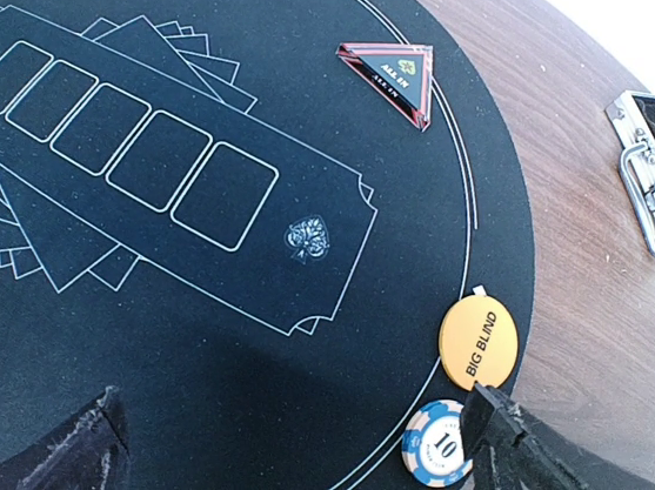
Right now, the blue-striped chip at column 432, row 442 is nine centimetres from the gripper tips.
